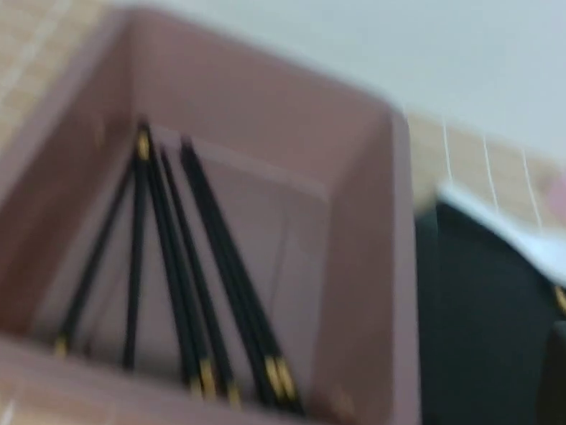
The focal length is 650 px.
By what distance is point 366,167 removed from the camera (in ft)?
1.573

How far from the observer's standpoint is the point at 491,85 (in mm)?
633

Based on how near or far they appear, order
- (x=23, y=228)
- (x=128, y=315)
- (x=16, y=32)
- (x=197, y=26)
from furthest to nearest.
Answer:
(x=16, y=32) > (x=197, y=26) > (x=128, y=315) > (x=23, y=228)

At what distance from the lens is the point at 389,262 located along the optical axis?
375 millimetres

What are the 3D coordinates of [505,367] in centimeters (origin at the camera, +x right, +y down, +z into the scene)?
(15.8, 11.1, 45.3)

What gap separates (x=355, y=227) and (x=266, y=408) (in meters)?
0.142

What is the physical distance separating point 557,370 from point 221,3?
55.3 centimetres

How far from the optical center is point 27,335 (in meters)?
0.360

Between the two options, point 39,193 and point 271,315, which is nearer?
point 39,193

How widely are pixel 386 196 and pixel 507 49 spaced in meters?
0.276

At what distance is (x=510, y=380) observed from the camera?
0.446m

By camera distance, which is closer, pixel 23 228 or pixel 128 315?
pixel 23 228

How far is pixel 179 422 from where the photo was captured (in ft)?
0.850

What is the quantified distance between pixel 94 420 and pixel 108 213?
156 mm

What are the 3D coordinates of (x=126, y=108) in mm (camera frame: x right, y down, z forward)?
(-114, -76, 486)

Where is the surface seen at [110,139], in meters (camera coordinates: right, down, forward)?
(-0.120, -0.051, 0.465)

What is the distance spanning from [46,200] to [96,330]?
0.077 meters

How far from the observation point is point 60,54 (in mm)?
545

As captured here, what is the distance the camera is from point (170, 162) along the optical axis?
49.5 centimetres

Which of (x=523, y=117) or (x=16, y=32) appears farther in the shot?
(x=523, y=117)

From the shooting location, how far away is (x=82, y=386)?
0.256m

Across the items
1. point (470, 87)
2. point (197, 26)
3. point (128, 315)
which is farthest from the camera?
point (470, 87)

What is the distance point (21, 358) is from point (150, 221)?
0.650 ft
